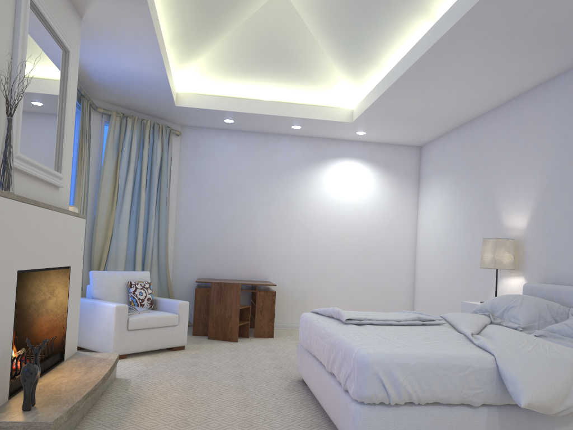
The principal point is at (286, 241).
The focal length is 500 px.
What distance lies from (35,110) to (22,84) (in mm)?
270

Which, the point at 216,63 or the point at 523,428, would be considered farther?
the point at 216,63

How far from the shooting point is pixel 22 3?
240cm

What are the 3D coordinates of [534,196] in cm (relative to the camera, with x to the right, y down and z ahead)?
(211, -39, 421)

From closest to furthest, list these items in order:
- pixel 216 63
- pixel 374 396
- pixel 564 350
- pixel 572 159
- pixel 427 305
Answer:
pixel 374 396 < pixel 564 350 < pixel 572 159 < pixel 216 63 < pixel 427 305

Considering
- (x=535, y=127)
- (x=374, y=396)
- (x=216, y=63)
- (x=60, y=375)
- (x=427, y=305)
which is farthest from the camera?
(x=427, y=305)

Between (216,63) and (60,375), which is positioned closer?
(60,375)

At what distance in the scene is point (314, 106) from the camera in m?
5.63

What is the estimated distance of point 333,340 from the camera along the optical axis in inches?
106

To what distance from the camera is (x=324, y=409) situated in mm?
2752

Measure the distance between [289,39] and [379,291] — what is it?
3325mm

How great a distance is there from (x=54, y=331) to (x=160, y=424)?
1.08 metres

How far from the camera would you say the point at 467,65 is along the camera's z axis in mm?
3905

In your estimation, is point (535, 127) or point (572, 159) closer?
point (572, 159)

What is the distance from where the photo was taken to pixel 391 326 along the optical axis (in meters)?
3.04

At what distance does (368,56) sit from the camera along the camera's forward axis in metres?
4.73

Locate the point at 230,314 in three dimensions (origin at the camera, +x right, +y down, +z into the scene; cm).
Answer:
(-59, 76, 521)

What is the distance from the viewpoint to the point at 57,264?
2.94 m

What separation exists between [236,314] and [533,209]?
2992 millimetres

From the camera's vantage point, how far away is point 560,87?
156 inches

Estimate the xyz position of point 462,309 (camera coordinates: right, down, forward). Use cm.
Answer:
(159, 61, 449)

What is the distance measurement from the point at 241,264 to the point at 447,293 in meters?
2.51

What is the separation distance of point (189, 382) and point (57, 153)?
176 cm
